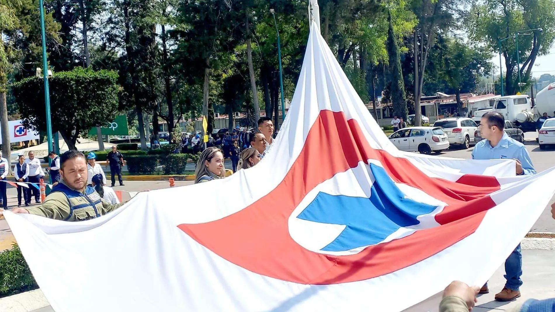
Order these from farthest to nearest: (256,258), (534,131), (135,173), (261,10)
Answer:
1. (534,131)
2. (261,10)
3. (135,173)
4. (256,258)

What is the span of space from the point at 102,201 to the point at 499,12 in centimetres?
5824

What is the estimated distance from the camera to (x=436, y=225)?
4816 mm

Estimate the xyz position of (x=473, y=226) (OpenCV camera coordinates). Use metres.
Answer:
(1.63, 0.59, 4.26)

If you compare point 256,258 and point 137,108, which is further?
point 137,108

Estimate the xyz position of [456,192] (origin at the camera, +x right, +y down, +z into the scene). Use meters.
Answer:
(1.95, 0.40, 5.56)

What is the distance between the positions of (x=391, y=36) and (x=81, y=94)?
25.3 m

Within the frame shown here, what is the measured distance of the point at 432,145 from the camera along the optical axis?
24562mm

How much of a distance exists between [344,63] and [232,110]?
46.9 ft

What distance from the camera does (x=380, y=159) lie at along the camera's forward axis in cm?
591

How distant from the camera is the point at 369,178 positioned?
5.63 metres

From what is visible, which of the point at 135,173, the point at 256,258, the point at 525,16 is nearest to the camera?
the point at 256,258

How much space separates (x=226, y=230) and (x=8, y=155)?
96.3 ft

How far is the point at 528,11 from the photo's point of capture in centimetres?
5216

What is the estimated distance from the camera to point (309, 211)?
16.7ft

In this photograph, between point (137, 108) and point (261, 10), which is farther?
point (137, 108)

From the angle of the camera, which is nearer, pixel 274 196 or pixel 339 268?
pixel 339 268

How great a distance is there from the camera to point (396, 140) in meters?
26.4

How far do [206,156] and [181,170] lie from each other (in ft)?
64.1

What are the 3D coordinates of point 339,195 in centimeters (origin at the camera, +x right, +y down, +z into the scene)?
(65, 42, 539)

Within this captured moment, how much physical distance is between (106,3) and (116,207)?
1437 inches

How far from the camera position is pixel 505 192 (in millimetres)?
4660

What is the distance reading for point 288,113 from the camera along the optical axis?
21.7ft
